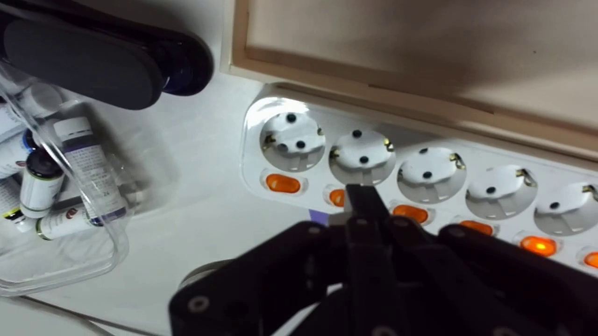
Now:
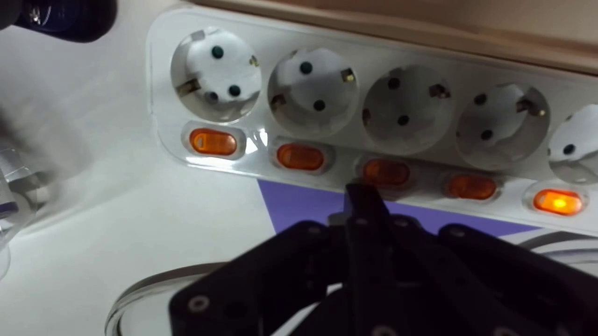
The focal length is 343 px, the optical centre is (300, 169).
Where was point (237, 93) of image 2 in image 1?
[302, 147]
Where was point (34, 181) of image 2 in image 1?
[133, 187]
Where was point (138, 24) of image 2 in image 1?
[228, 84]
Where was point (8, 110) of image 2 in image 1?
[120, 136]
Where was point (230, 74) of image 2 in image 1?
[298, 134]
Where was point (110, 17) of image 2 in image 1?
[207, 78]
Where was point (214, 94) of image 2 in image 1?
[284, 145]
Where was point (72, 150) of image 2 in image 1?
[165, 168]
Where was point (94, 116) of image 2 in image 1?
[185, 145]
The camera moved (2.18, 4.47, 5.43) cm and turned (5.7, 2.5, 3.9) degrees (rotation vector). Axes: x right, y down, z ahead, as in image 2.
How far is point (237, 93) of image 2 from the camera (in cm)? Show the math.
In image 1: (302, 147)
Lens distortion: small
Corrected for the turn = (302, 147) rotated by (-5.7, -2.5, -3.9) degrees = (287, 182)
Parallax in y = 182 - 93 = 89 px
Pixels from centre = 182 - 169 = 13 px
Depth = (focal length * move down - pixels from centre * move ahead) / parallax = (343 * 4.47 - 13 * 5.43) / 89 = (1533.21 - 70.59) / 89 = 1462.62 / 89 = 16.4 cm
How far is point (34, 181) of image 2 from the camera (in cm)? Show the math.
In image 1: (133, 187)
Lens distortion: small
Corrected for the turn = (133, 187) rotated by (-5.7, -2.5, -3.9) degrees = (115, 235)
Parallax in x = 115 - 34 = 81 px
Pixels from centre = 115 - 300 = -185 px
Depth = (focal length * move right - pixels from centre * move ahead) / parallax = (343 * 2.18 - (-185) * 5.43) / 81 = (747.74 - (-1004.55)) / 81 = 1752.29 / 81 = 21.6 cm
